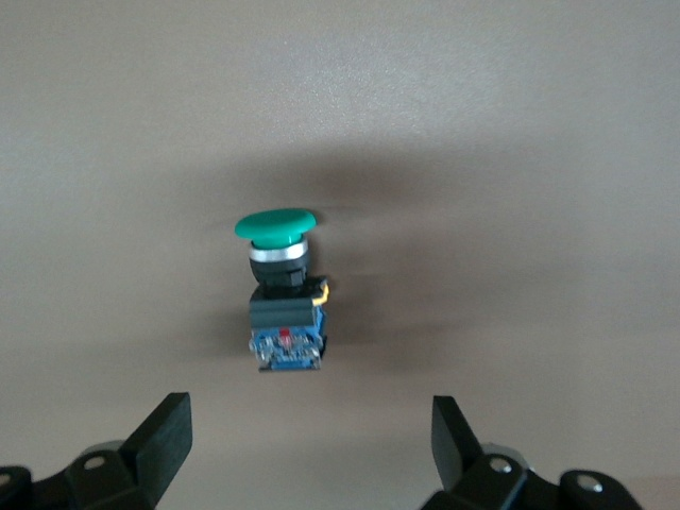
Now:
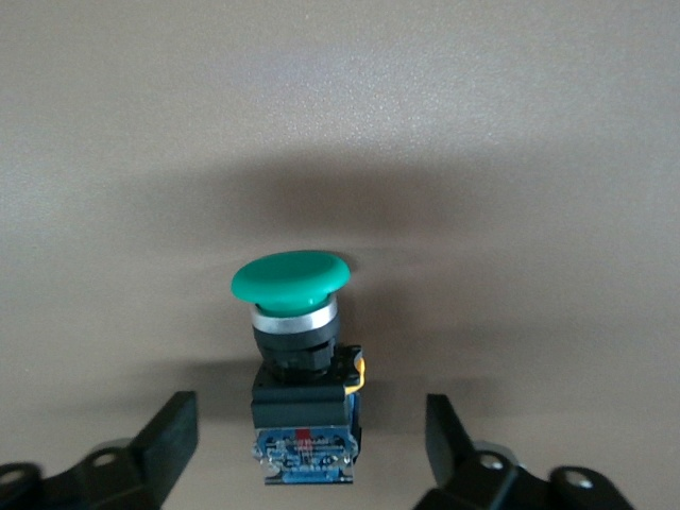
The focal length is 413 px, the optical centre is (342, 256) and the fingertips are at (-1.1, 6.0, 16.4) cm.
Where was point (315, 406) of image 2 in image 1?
[293, 312]
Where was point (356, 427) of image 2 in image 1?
[322, 331]
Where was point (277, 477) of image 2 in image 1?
[268, 367]
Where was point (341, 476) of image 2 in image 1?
[312, 364]
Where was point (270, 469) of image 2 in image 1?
[262, 360]
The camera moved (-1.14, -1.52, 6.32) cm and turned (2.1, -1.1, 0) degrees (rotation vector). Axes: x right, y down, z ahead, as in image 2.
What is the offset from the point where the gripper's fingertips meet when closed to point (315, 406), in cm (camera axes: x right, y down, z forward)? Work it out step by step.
Same point in image 1: (293, 312)
Lens distortion: small
Corrected for the turn = (293, 312) rotated by (-2.1, 1.1, 0) degrees = (301, 327)
Parallax in y = 327 - 406 = -79 px
Pixels from centre = 327 - 256 = 71 px
Depth = (focal length × move down - pixels from centre × move ahead) / parallax = (413 × (-1.52) - 71 × 6.32) / (-79) = (-627.76 - 448.72) / (-79) = -1076.48 / (-79) = 13.6 cm
Right of the camera = (x - centre x) × depth / focal length = (315 - 342) × 13.6 / 413 = -0.9 cm
Down from the camera = (y - centre y) × depth / focal length = (406 - 256) × 13.6 / 413 = 4.9 cm
From the fingertips = (right, down, depth) - fingertips = (-0.9, 4.9, 13.6) - (-1.1, 6.0, 16.4) = (0.2, -1.1, -2.8) cm
Would closing now pinch that exact spot? maybe
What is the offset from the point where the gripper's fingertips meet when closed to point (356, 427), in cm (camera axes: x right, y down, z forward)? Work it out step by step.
Same point in image 1: (322, 331)
Lens distortion: small
Corrected for the turn = (322, 331) rotated by (-2.1, 1.1, 0) degrees = (330, 347)
Parallax in y = 347 - 427 = -80 px
Pixels from centre = 347 - 256 = 91 px
Depth = (focal length × move down - pixels from centre × move ahead) / parallax = (413 × (-1.52) - 91 × 6.32) / (-80) = (-627.76 - 575.12) / (-80) = -1202.88 / (-80) = 15.0 cm
Right of the camera = (x - centre x) × depth / focal length = (356 - 342) × 15.0 / 413 = 0.5 cm
Down from the camera = (y - centre y) × depth / focal length = (427 - 256) × 15.0 / 413 = 6.2 cm
From the fingertips = (right, down, depth) - fingertips = (0.5, 6.2, 15.0) - (-1.1, 6.0, 16.4) = (1.6, 0.2, -1.4) cm
Would closing now pinch that exact spot? yes
